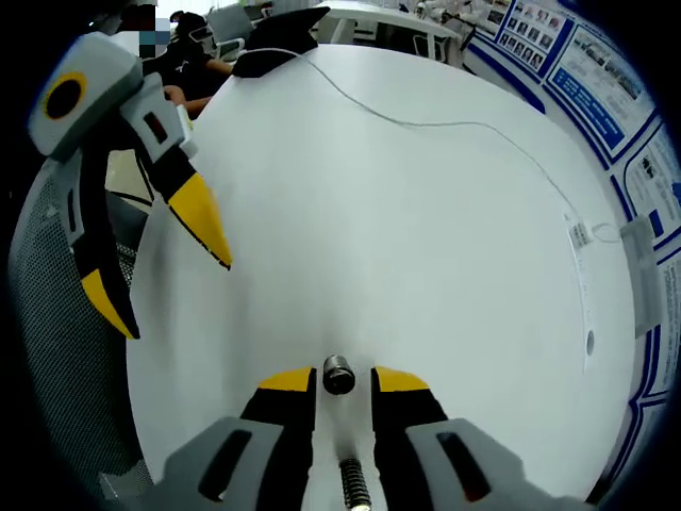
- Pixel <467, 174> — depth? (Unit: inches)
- around 8.8 inches
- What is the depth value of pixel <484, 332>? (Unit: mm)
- around 165 millimeters
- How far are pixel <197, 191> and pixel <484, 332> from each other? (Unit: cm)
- around 23.0 centimeters
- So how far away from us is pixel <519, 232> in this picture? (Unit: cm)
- around 20.5 centimeters
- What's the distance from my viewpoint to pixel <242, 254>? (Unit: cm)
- around 17.0 centimeters
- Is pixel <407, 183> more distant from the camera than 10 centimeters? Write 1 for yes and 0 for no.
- 1
